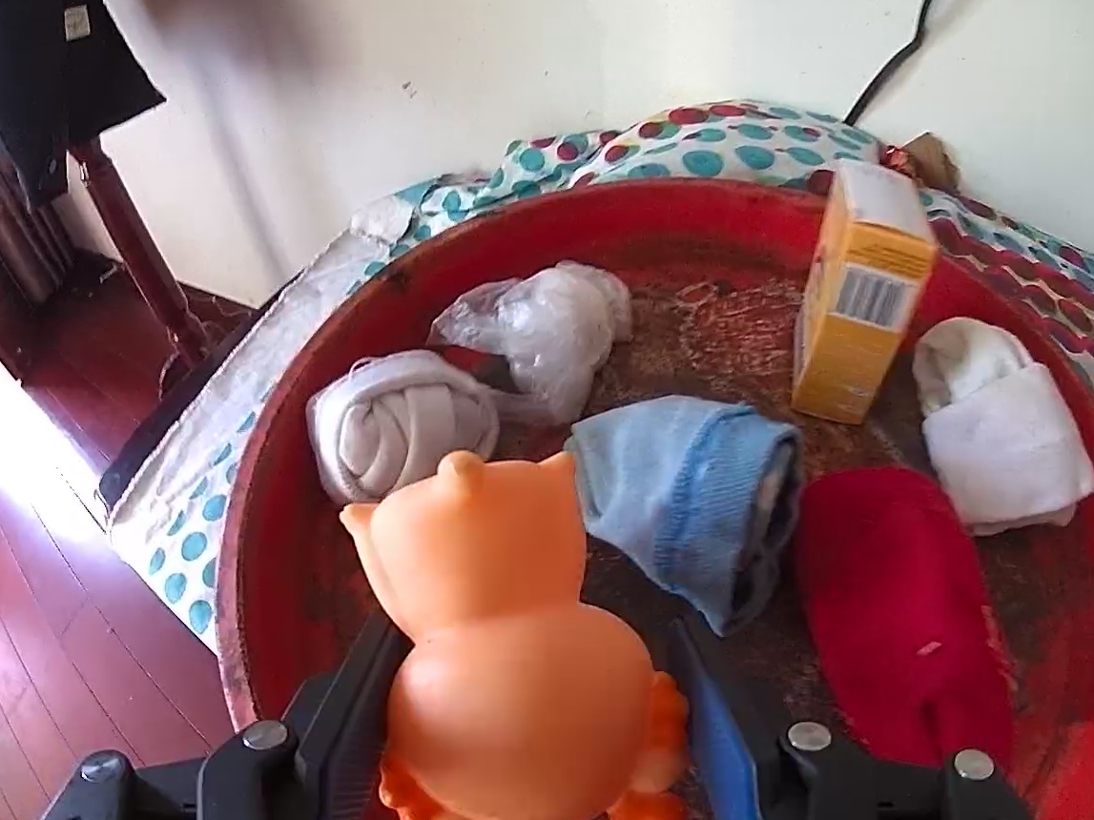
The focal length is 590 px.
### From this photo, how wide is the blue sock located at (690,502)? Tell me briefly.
Best guess: 4.9cm.

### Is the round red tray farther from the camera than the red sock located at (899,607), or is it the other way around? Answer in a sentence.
The round red tray is farther.

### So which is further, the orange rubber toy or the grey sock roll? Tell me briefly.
The grey sock roll, by depth.

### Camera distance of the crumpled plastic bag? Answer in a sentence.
The depth is 18.6cm.

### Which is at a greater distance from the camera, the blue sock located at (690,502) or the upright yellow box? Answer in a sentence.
The upright yellow box, it's more distant.

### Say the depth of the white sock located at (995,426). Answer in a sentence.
The camera is 15.5cm from the white sock located at (995,426).

